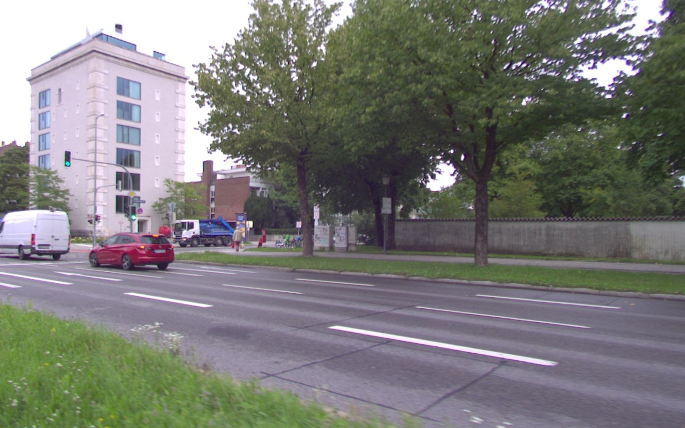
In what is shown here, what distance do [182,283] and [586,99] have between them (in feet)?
43.9

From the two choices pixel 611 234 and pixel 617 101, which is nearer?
pixel 617 101

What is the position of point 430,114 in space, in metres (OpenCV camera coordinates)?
(2.87, -3.21, 16.41)

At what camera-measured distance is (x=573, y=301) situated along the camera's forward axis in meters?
11.4

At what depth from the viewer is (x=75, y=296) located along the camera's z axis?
1009 cm

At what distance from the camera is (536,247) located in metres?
27.5

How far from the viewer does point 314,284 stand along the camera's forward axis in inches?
559

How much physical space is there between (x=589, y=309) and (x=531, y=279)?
15.5 feet

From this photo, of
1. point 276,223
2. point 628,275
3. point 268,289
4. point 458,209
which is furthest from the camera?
point 276,223

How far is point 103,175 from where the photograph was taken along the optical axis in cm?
5370

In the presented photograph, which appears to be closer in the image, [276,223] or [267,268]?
[267,268]

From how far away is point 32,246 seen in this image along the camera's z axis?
2265 centimetres

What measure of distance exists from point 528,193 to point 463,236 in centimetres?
506

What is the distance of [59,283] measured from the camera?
12.8 metres

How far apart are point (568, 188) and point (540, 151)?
222 inches

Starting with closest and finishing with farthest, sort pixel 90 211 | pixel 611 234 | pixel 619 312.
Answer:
pixel 619 312, pixel 611 234, pixel 90 211

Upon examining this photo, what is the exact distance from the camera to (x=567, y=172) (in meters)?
53.1

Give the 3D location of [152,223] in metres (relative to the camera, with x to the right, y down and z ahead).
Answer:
(-24.44, 1.21, 59.25)

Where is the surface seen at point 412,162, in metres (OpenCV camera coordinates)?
(3.89, -2.84, 27.67)

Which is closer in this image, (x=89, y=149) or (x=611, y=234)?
(x=611, y=234)

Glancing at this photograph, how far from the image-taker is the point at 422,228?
3115cm

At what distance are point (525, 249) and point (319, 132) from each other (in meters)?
13.9

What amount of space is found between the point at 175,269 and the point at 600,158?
47496 millimetres
